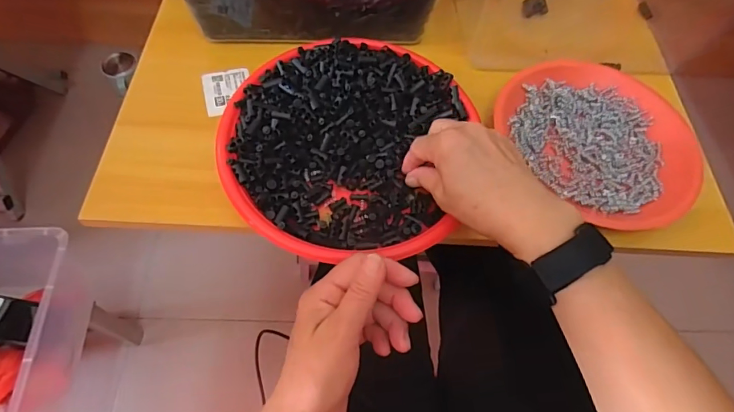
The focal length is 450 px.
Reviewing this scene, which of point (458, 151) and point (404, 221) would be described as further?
point (404, 221)

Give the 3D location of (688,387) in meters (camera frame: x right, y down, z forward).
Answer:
(0.179, 0.101, 0.259)

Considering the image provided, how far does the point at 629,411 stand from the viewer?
0.28 m

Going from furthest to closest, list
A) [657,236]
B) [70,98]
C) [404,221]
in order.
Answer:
1. [70,98]
2. [657,236]
3. [404,221]

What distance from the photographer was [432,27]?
0.53m

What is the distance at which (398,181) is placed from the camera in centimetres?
41.0

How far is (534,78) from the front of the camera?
476 millimetres

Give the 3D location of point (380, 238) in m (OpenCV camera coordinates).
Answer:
(0.011, 0.027, 0.385)

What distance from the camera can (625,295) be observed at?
0.920ft

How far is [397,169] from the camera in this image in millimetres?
410

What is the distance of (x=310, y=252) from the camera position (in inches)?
14.19

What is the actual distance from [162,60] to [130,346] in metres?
0.57

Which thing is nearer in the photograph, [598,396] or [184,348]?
[598,396]

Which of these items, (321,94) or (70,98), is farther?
(70,98)

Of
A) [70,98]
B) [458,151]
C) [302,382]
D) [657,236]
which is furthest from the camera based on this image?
[70,98]

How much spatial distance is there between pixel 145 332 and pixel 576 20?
85.8 centimetres

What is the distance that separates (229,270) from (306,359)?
725 mm

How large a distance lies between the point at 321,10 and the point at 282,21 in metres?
0.05

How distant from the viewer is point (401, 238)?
1.273 feet

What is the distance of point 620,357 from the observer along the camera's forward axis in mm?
275

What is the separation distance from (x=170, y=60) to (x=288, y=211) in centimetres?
23.3

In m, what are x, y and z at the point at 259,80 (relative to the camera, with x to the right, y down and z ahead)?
(-0.105, -0.123, 0.429)

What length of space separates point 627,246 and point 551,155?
119mm
